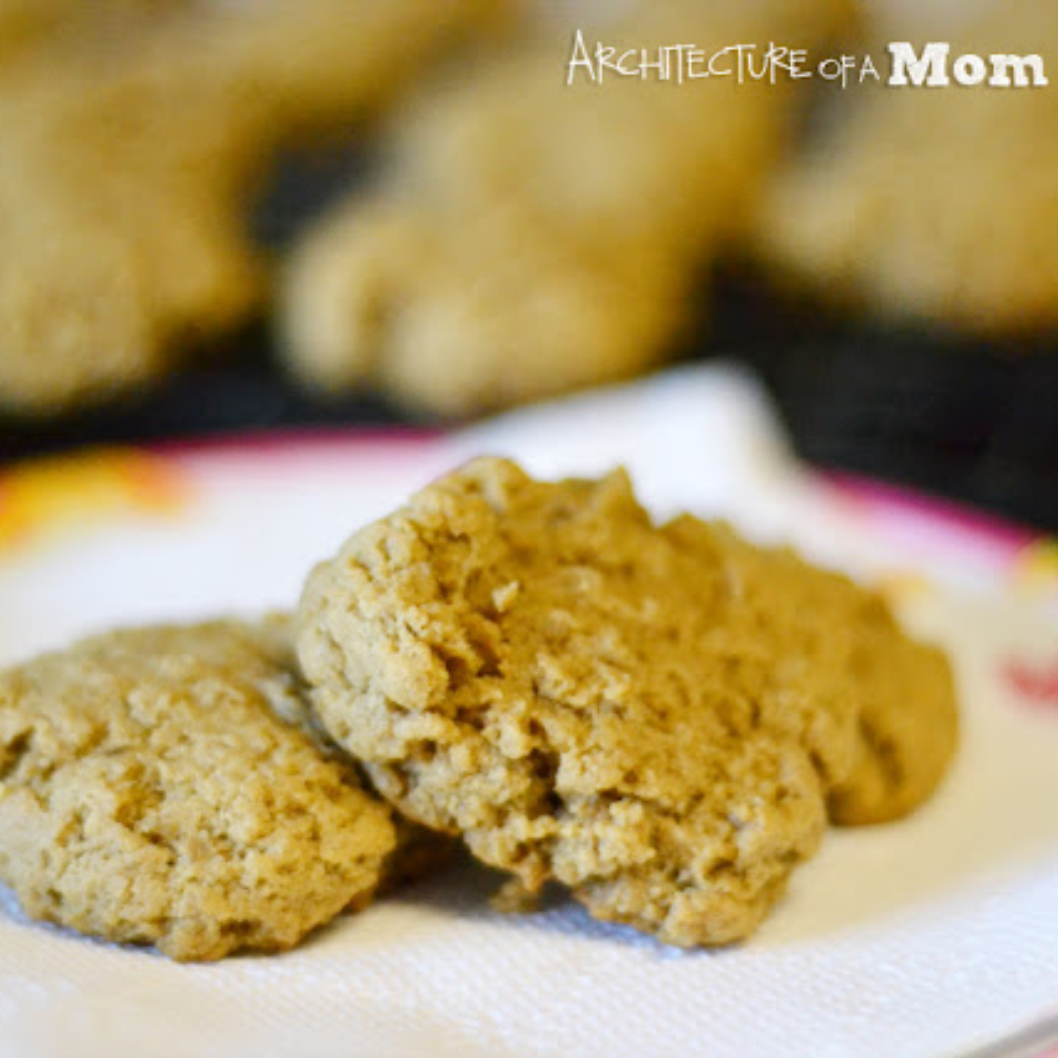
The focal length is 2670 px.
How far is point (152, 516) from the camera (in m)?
0.399
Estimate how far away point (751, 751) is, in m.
0.306
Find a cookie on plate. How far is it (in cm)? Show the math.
Position in the image: (585, 692)
Endpoints: (323, 563), (823, 821)
Size in the image = sqrt((823 - 323)^2 + (821 - 563)^2) = 563 px
True size ≈ 6.3 cm
Distance = focal length * true size / size in the image = 2670 * 6.3 / 563 = 29.9 cm
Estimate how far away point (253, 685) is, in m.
0.309
